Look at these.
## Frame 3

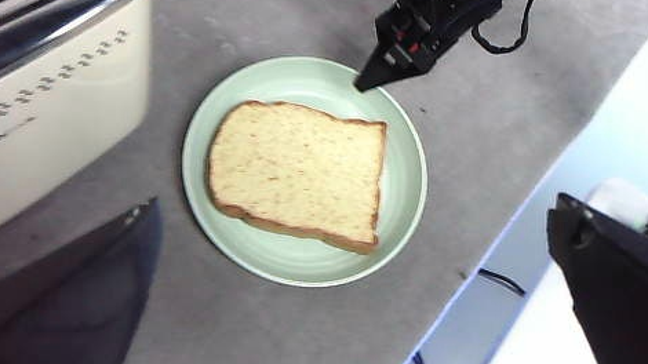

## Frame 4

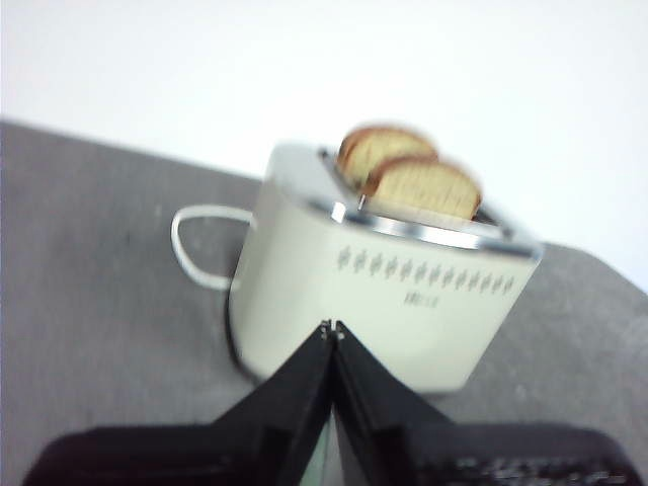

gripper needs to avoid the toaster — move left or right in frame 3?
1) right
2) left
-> 1)
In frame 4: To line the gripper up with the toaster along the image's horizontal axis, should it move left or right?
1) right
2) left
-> 1)
